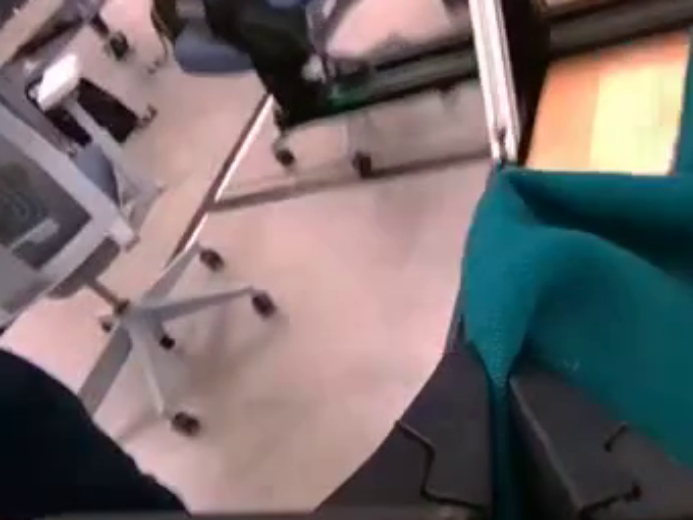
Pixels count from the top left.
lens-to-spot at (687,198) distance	11 cm
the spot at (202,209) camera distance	245 cm
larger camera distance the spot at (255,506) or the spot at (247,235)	the spot at (247,235)
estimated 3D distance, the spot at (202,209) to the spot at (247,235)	35 cm
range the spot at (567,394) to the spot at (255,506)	150 cm
